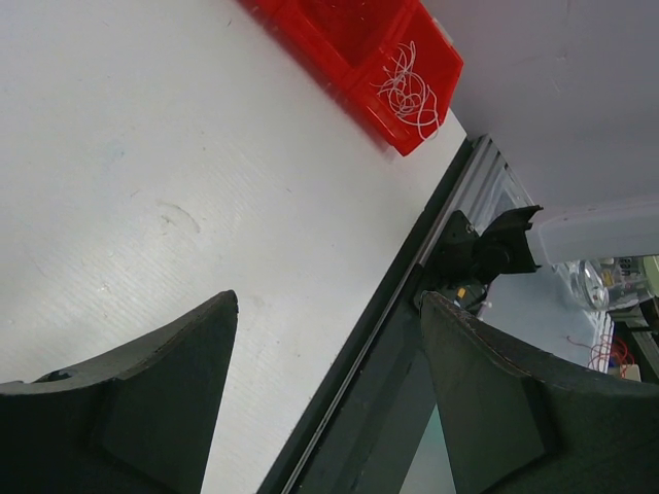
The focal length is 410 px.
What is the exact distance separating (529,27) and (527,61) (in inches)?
2.01

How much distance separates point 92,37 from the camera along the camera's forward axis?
1.169 ft

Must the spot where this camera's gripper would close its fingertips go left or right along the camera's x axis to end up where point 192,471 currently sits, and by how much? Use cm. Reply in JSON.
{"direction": "left", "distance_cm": 3.5}

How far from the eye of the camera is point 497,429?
8.2 centimetres

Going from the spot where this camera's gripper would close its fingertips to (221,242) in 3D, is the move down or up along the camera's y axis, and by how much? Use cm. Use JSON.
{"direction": "up", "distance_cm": 2.8}

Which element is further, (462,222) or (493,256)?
(462,222)

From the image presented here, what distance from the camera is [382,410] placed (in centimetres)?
47.9

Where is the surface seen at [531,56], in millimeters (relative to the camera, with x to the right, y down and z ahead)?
(314, -310, 628)

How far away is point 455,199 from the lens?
0.655 meters

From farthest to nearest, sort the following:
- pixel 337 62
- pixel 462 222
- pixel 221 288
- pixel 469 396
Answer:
pixel 462 222, pixel 337 62, pixel 221 288, pixel 469 396

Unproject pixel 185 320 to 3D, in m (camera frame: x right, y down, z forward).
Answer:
(-0.040, 0.018, 0.111)

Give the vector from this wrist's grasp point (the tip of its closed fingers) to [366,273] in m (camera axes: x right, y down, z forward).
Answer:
(0.044, 0.008, 0.359)

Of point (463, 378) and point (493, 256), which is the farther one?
point (493, 256)

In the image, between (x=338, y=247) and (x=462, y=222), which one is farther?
(x=462, y=222)

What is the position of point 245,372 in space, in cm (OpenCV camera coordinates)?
(-8.3, 11.5, 38.9)

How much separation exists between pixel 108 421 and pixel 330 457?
0.409m

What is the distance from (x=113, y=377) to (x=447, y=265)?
531 millimetres

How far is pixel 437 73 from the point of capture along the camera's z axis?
601mm

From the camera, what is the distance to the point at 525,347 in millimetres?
92

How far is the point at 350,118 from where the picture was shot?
540 mm

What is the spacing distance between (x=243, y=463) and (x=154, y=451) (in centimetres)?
33.2

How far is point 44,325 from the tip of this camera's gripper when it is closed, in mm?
264

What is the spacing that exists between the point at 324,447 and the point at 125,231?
29.3cm

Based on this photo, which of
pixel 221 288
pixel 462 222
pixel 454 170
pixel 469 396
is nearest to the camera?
pixel 469 396

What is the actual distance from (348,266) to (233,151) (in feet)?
0.613

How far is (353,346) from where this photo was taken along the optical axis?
0.481m

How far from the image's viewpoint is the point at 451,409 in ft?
0.371
